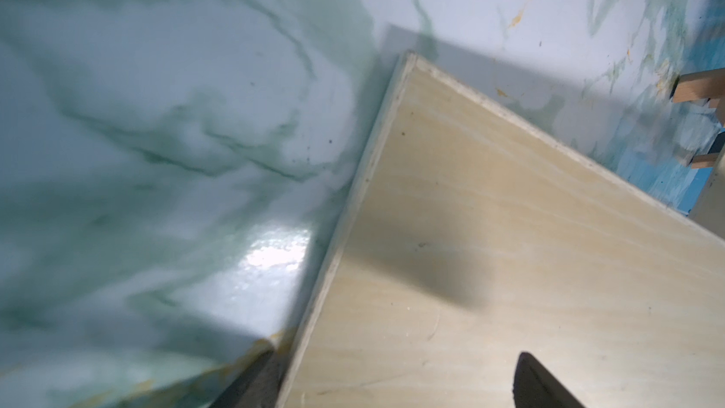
**In the end effector's frame, what displacement reaches the plywood board seen at (499,251)?
[A] right 5 cm, up 2 cm, forward 4 cm [B] left 5 cm, up 2 cm, forward 4 cm**
A

